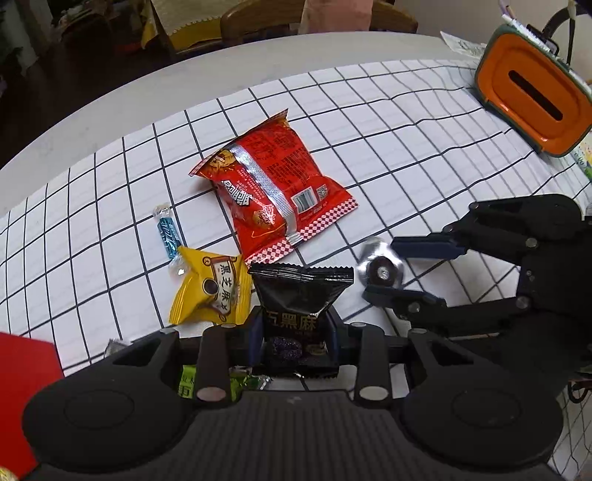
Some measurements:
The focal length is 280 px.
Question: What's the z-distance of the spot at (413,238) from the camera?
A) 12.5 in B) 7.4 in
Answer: B

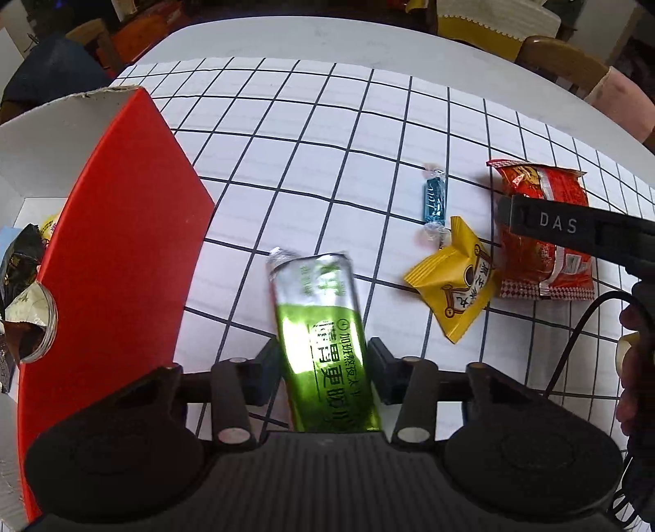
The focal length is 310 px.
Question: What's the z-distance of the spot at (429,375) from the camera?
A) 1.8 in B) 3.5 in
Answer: B

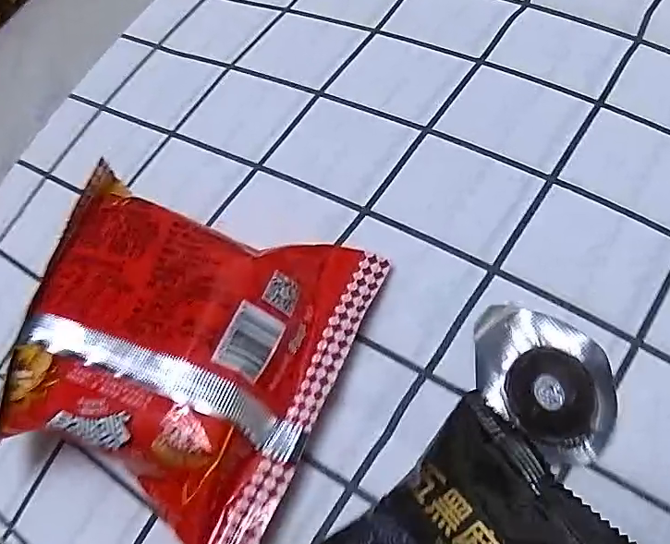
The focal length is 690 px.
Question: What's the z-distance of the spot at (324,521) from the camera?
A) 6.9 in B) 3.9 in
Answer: A

